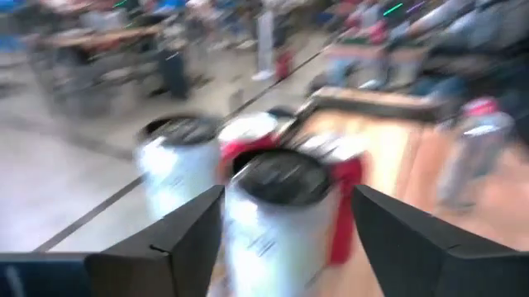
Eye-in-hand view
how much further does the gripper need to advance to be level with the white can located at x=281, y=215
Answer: About 0.009 m
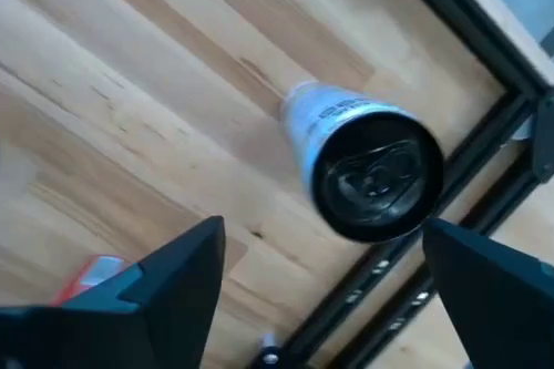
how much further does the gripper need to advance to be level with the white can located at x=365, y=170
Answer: About 0.036 m
